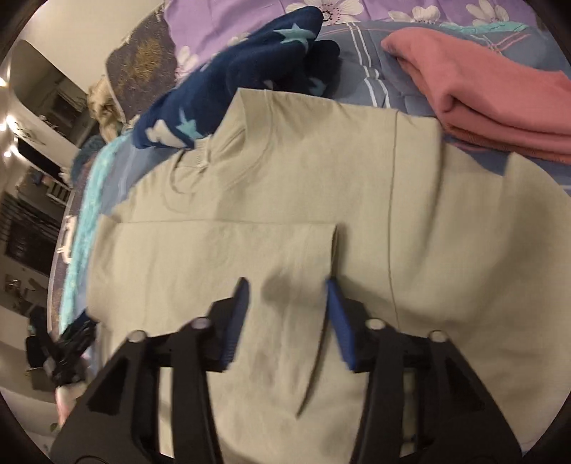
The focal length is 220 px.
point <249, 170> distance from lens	0.17 m.
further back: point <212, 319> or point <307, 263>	Point <307, 263>.
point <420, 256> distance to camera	0.09 m.
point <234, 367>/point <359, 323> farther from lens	Point <234, 367>.
